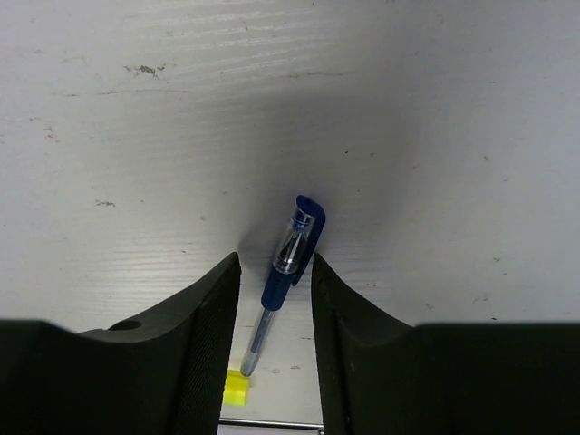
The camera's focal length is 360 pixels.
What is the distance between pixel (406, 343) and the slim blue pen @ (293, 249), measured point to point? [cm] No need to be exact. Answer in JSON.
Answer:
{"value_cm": 10}
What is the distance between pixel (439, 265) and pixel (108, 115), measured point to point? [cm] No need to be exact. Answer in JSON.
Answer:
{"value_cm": 13}
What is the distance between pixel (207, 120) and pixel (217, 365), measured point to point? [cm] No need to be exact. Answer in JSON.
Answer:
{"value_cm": 7}
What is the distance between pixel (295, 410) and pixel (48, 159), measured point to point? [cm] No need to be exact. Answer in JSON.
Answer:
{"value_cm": 24}
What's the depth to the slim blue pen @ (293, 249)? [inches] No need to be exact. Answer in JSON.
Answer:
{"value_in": 5}
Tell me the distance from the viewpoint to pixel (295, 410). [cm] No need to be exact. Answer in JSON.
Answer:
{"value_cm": 27}
